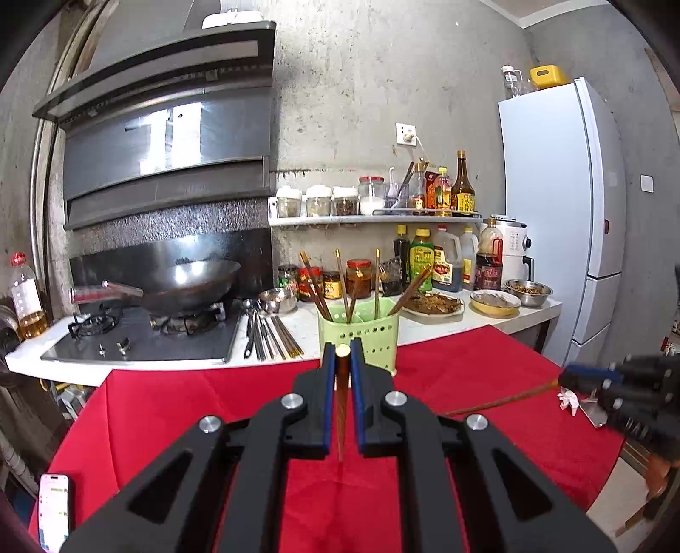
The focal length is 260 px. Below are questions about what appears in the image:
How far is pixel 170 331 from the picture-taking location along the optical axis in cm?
62.8

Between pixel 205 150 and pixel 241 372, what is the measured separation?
2.274 feet

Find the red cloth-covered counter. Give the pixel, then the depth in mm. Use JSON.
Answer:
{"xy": [179, 404], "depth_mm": 369}

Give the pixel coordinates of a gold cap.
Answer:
[343,351]

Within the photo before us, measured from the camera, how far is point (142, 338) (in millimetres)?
574

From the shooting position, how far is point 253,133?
71.3cm

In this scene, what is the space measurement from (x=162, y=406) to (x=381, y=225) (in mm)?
891

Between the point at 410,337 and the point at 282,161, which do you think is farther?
the point at 282,161

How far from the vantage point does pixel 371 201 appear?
82.6 cm

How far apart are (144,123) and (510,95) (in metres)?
1.706

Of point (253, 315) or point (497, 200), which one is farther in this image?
point (497, 200)

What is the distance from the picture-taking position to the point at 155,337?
59.5 cm

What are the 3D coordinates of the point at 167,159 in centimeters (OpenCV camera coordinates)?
(-57.6, -42.5, 66.1)

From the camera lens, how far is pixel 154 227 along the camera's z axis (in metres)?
0.756

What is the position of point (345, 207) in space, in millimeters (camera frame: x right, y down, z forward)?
(20, -254, 815)

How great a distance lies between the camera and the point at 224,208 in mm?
810

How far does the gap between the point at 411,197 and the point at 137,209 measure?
0.979m

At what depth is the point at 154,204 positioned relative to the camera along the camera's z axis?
2.293ft

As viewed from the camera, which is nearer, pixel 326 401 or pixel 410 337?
pixel 326 401
